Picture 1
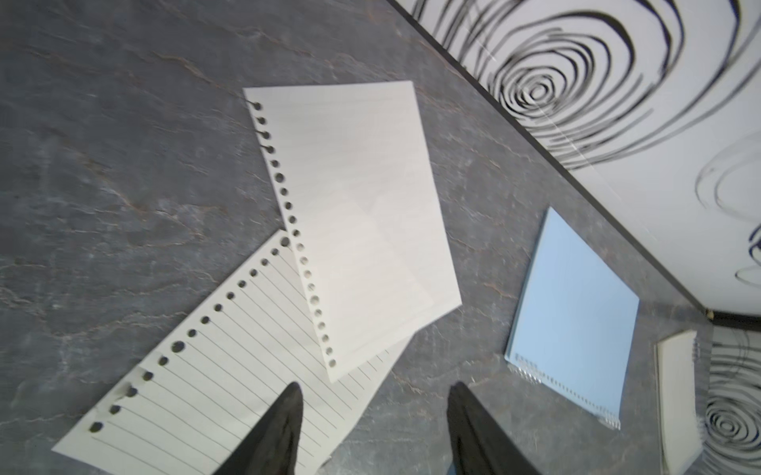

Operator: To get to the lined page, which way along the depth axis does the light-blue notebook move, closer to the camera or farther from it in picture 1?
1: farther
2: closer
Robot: 2
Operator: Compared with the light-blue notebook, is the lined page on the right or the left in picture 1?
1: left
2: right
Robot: 1
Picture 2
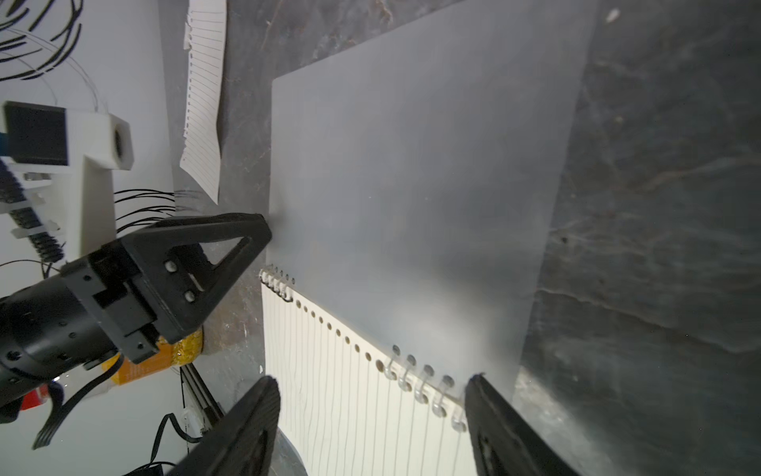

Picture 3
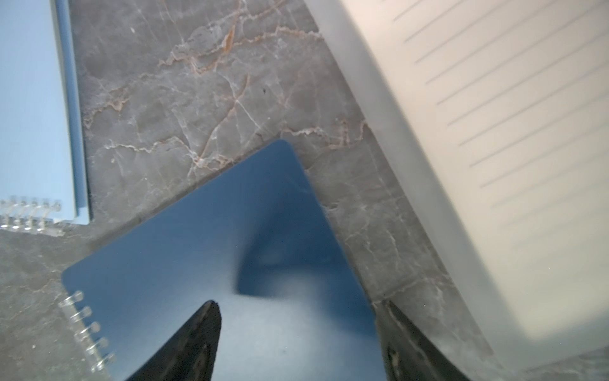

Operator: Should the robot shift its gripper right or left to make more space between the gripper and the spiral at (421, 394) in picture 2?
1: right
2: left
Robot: 2
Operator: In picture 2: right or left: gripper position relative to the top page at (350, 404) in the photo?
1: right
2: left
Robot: 1
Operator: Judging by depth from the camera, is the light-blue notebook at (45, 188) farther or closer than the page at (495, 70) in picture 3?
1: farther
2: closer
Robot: 1
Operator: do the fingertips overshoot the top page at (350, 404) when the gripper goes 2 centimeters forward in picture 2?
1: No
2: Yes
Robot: 1
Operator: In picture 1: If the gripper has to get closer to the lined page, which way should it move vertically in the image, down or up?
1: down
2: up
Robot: 1
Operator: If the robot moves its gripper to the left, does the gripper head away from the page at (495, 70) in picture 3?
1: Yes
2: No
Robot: 1
